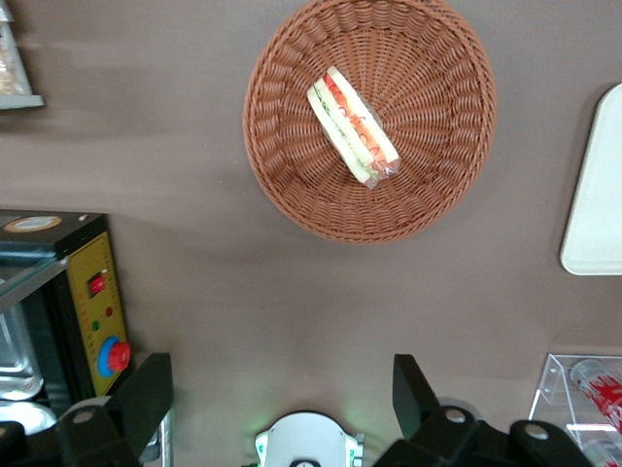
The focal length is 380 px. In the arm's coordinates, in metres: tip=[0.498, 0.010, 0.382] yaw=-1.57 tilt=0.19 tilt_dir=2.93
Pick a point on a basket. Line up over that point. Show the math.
Basket: pixel (291, 185)
Going straight down, the gripper lands at: (313, 183)
Gap right in the image ≈ -0.029 m
Gap up in the image ≈ 0.001 m
Image right, in the arm's axes = (cos(yaw), sin(yaw)) = (cos(-1.57), sin(-1.57)) = (0.001, -1.000)
Image up, in the arm's axes = (-sin(yaw), cos(yaw)) = (1.000, 0.001)
Move = gap right * image right + gap up * image up = -0.029 * (0.001, -1.000) + 0.001 * (1.000, 0.001) = (0.001, 0.029) m
Goal = tip + move = (0.498, 0.010) + (0.001, 0.029) = (0.499, 0.039) m
Length of the move = sqrt(0.001^2 + 0.029^2) = 0.029 m
Lined up before moving (within 0.02 m)? 0.029 >= 0.02, so no
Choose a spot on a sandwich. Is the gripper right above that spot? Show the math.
Sandwich: pixel (351, 127)
Going straight down, the gripper lands at: (313, 183)
Gap right in the image ≈ 0.044 m
Gap up in the image ≈ 0.078 m
Image right, in the arm's axes = (cos(yaw), sin(yaw)) = (cos(-1.57), sin(-1.57)) = (0.001, -1.000)
Image up, in the arm's axes = (-sin(yaw), cos(yaw)) = (1.000, 0.001)
Move = gap right * image right + gap up * image up = 0.044 * (0.001, -1.000) + 0.078 * (1.000, 0.001) = (0.078, -0.044) m
Goal = tip + move = (0.498, 0.010) + (0.078, -0.044) = (0.576, -0.034) m
Length of the move = sqrt(0.078^2 + (-0.044)^2) = 0.090 m
Lined up (within 0.02 m)? 0.090 >= 0.02, so no
